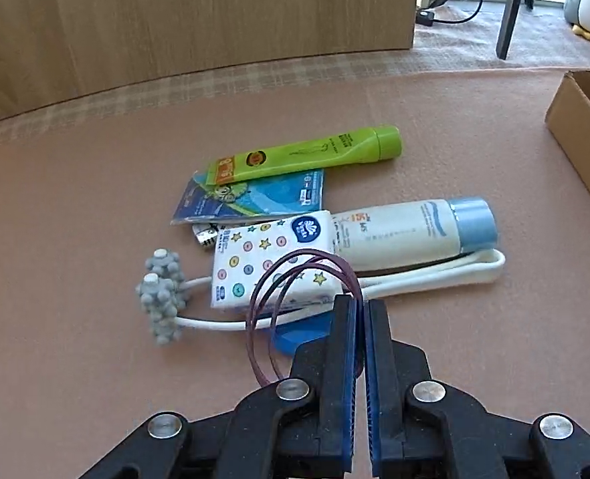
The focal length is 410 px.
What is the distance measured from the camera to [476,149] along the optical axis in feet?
1.179

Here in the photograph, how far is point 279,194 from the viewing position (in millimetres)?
324

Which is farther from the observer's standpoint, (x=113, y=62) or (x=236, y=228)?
(x=113, y=62)

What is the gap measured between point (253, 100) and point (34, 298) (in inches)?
11.33

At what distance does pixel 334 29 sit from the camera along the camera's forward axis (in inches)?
16.70

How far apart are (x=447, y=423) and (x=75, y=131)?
0.459m

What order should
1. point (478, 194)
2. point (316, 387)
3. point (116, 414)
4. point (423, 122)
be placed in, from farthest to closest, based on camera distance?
point (423, 122) → point (478, 194) → point (116, 414) → point (316, 387)

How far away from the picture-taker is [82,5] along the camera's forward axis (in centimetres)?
35.6

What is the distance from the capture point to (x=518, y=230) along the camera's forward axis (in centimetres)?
31.2

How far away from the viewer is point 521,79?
16.32 inches

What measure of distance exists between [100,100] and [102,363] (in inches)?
12.11

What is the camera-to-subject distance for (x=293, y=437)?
75mm

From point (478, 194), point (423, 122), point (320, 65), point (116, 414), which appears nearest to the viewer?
point (116, 414)

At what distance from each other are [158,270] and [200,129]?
177mm

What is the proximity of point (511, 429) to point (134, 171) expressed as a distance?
1.225ft

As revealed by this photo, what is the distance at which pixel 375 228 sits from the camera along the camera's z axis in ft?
0.951

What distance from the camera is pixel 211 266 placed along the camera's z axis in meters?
0.315

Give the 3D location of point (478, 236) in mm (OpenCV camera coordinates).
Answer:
(134, 0, 282)

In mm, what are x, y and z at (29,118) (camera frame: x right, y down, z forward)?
(-343, -139, 430)

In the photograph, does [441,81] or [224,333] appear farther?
[441,81]

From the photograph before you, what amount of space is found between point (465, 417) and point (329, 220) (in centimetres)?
20.6

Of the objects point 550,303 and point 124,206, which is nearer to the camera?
point 550,303

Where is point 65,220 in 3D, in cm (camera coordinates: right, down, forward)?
(-21.7, -1.3, 34.6)
